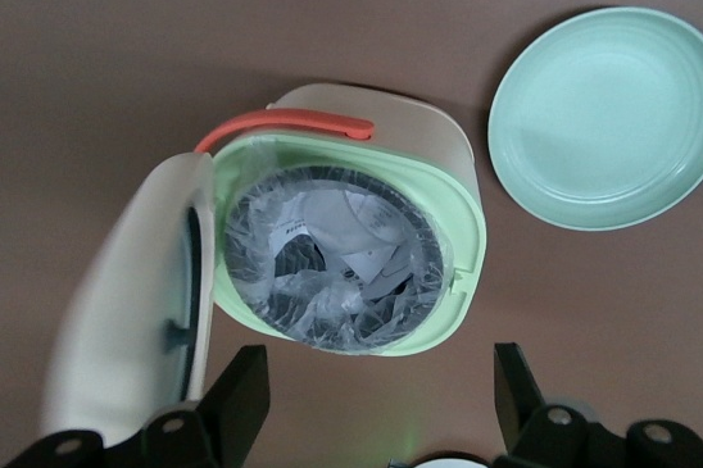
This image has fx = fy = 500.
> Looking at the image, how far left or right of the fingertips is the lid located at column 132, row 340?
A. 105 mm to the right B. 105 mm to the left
B
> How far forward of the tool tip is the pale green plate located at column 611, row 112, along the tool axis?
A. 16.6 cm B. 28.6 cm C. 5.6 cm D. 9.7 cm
B
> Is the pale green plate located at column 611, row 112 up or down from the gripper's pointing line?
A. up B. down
A
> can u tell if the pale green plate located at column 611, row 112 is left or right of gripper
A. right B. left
A
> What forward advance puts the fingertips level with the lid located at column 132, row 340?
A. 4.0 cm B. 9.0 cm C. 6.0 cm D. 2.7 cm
A
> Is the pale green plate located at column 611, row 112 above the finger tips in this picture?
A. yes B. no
A
